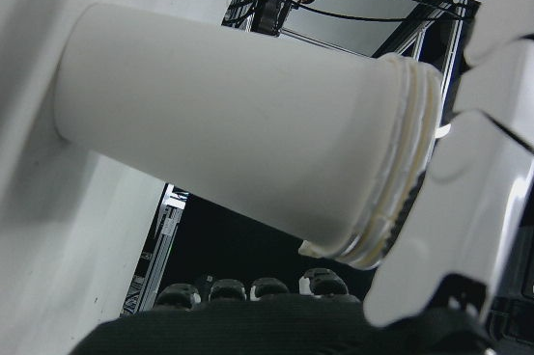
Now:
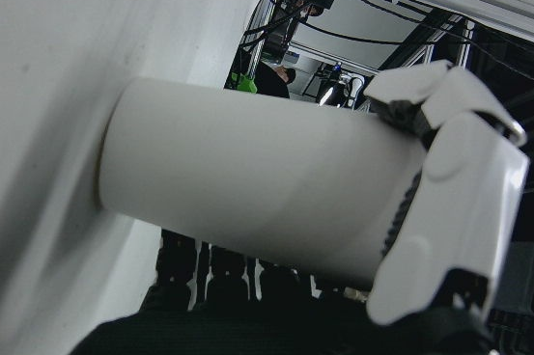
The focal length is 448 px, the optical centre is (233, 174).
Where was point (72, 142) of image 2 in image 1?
[22, 61]
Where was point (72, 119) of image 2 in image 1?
[20, 33]
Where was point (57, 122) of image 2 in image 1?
[0, 32]
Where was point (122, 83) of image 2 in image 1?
[80, 13]
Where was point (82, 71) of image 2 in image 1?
out of view
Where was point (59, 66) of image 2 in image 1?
out of view
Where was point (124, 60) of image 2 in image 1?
out of view
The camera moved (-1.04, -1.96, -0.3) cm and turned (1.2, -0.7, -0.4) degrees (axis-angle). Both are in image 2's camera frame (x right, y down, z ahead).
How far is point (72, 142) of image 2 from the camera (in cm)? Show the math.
In image 1: (22, 61)
Lens distortion: small
Corrected for the turn = (22, 61) rotated by (-1.2, 0.7, 0.4) degrees = (30, 70)
Shift in y = 70 - 142 = -72 px
Pixels from centre = 70 - 174 = -104 px
Depth = (focal length * move down - pixels from centre * move ahead) / shift = (448 * (-1.96) - (-104) * (-0.3)) / (-72) = (-878.08 - 31.2) / (-72) = -909.28 / (-72) = 12.6 cm
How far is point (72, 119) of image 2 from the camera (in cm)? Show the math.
In image 1: (20, 33)
Lens distortion: small
Corrected for the turn = (20, 33) rotated by (-1.2, 0.7, 0.4) degrees = (29, 43)
Shift in y = 43 - 119 = -76 px
Pixels from centre = 43 - 174 = -131 px
Depth = (focal length * move down - pixels from centre * move ahead) / shift = (448 * (-1.96) - (-131) * (-0.3)) / (-76) = (-878.08 - 39.3) / (-76) = -917.38 / (-76) = 12.1 cm
